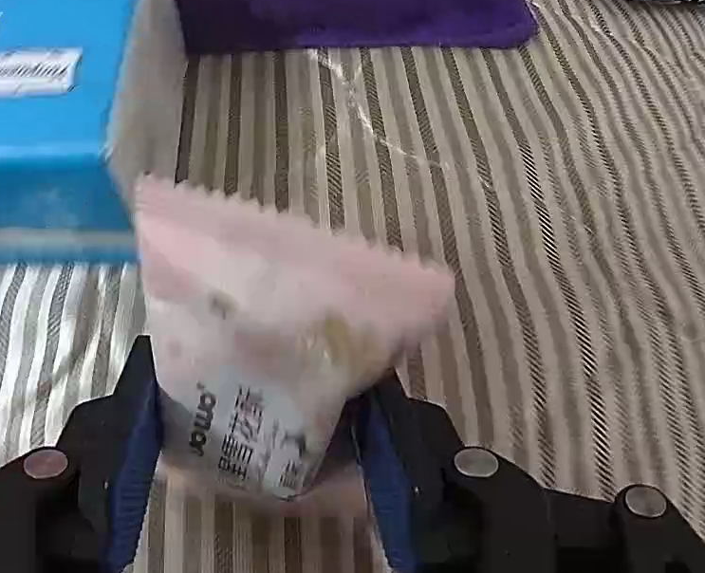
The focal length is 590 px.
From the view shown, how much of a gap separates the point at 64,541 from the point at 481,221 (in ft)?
0.452

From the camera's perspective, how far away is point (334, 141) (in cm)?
18.0

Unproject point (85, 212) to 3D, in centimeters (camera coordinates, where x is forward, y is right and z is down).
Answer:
(12.4, -6.1, -1.6)

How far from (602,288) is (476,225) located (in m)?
0.043

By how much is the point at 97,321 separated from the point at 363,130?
0.101 meters

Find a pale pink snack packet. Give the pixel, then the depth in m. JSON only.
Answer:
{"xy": [275, 334], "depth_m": 0.094}

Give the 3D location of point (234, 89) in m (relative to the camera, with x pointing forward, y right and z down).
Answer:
(0.189, -0.040, -0.067)

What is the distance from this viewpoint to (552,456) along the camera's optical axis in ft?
0.453

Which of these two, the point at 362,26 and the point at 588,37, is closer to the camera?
the point at 362,26

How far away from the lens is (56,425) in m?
0.132

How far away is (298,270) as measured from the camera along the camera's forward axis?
9.1cm

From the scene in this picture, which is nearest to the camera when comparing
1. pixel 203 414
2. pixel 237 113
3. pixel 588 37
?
pixel 203 414

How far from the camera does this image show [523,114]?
7.49 inches

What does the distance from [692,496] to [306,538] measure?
104 millimetres

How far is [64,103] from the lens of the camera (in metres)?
0.109

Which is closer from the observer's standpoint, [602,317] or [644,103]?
[602,317]

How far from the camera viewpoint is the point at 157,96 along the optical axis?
147 mm

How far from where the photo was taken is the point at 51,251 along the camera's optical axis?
0.461 ft
